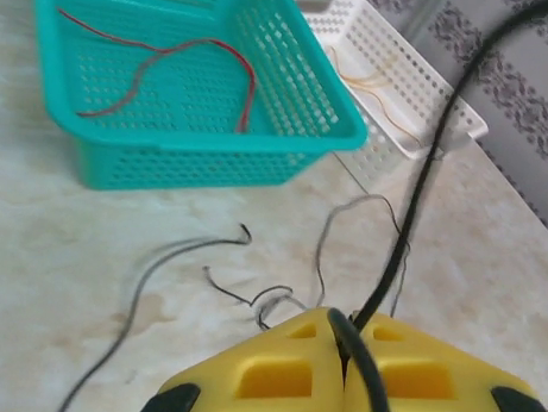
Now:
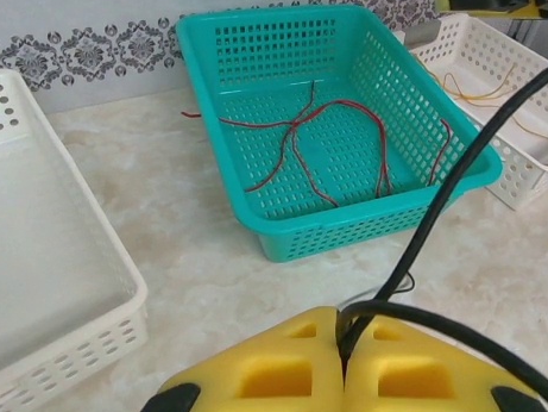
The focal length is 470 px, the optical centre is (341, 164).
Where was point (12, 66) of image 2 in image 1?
out of view
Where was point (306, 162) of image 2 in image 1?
[157, 92]
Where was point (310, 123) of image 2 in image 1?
[172, 54]
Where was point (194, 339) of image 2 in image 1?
out of view
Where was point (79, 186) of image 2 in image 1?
out of view
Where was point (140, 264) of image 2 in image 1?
out of view
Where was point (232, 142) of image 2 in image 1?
[70, 46]
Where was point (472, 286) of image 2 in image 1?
[311, 256]
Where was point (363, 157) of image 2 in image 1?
[223, 104]
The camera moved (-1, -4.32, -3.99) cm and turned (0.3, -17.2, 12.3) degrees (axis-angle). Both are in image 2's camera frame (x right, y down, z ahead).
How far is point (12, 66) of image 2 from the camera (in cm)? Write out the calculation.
In image 1: out of view, so can't triangulate
Depth by eye: about 51.2 cm
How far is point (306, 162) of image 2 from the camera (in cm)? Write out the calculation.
In image 1: (157, 92)
Lens distortion: small
With the camera's turn undone = (157, 92) rotated by (-0.3, 17.2, -12.3) degrees = (296, 123)
Parallax in y = 123 - 162 = -39 px
Pixels from centre = 123 - 164 = -41 px
Depth = (focal length * move down - pixels from centre * move ahead) / parallax = (470 * (-4.32) - (-41) * (-3.99)) / (-39) = (-2030.4 - 163.59) / (-39) = -2193.99 / (-39) = 56.3 cm
